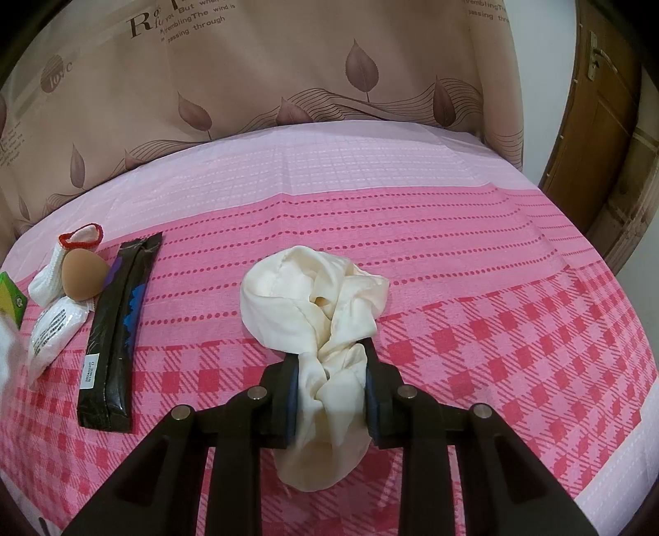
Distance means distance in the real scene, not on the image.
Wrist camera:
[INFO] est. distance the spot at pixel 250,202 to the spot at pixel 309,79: 10in
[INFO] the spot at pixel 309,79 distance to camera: 12in
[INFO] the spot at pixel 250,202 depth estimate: 9in
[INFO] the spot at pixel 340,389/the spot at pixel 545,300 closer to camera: The spot at pixel 340,389
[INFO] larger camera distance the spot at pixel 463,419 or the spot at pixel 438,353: The spot at pixel 438,353
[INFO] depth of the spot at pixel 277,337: 4in
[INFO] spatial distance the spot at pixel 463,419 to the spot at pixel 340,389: 2in
